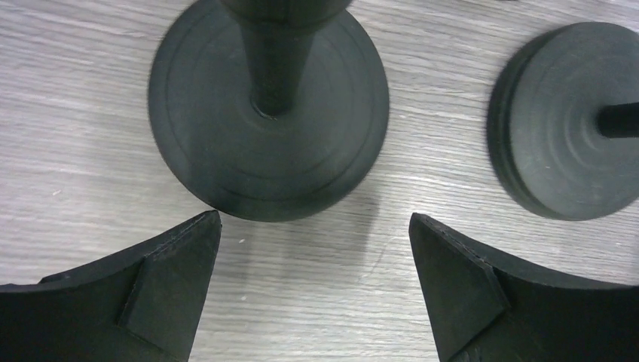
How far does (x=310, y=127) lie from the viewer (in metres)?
0.153

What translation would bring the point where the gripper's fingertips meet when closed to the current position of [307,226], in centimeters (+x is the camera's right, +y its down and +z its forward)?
(-0.3, 0.5, 1.8)

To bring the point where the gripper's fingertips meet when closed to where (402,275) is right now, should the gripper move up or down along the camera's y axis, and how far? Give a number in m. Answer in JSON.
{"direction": "down", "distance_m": 0.033}

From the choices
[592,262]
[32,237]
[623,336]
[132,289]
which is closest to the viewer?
[623,336]

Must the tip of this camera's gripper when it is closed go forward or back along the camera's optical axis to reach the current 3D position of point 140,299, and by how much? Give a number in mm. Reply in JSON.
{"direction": "back", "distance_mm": 65}

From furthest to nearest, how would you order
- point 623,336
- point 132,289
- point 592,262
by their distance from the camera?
point 592,262 > point 132,289 > point 623,336

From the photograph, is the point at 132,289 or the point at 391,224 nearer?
the point at 132,289

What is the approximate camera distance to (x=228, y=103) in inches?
5.84

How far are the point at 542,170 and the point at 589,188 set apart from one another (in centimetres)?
3.1

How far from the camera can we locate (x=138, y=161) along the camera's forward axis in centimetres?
15.2

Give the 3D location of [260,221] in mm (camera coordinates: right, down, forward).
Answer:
(-29, 20, 162)

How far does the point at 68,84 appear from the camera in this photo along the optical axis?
144mm

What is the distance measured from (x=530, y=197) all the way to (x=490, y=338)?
0.401 feet

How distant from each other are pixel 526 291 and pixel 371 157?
0.105m

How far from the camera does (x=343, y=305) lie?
0.574 ft

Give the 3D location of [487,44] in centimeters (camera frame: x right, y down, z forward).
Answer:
(9.2, -7.4, 17.6)

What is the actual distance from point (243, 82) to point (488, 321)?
0.426 ft

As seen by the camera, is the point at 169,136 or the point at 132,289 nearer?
the point at 132,289

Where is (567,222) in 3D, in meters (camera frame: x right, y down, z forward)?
(0.149, 0.024, 0.194)

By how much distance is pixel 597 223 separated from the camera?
198mm

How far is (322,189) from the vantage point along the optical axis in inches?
6.27

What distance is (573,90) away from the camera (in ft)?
0.542

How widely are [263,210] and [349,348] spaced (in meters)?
0.091

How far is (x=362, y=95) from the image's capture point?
0.160 metres

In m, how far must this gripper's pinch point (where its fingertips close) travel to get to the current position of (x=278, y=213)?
0.020

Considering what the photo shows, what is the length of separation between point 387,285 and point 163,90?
0.490ft

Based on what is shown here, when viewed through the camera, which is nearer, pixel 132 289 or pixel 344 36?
pixel 132 289
